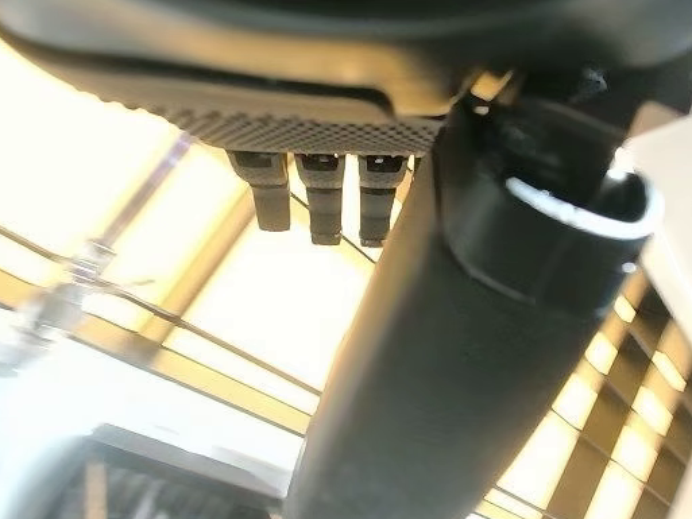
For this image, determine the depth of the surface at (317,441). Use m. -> 0.09 m.
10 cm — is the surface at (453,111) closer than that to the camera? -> Yes.
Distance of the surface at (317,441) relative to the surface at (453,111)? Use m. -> 0.07 m.
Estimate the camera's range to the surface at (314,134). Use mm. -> 77 mm.
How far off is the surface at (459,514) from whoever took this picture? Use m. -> 0.08 m.
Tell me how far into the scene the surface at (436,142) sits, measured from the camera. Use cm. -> 6 cm.
